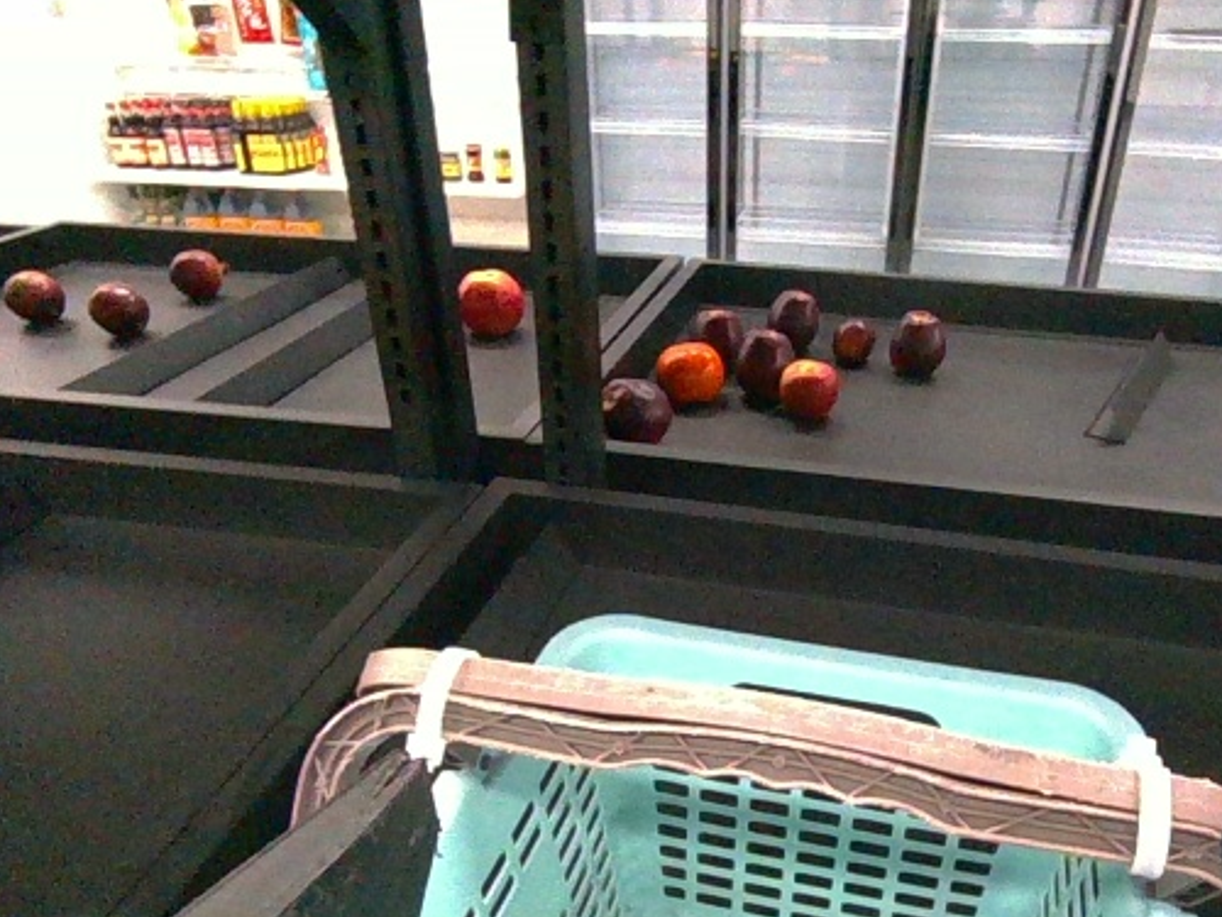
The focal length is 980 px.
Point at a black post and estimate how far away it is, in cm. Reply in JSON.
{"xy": [565, 111], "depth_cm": 71.6}
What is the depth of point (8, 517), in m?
0.95
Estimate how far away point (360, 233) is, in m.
0.81
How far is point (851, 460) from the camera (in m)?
1.11
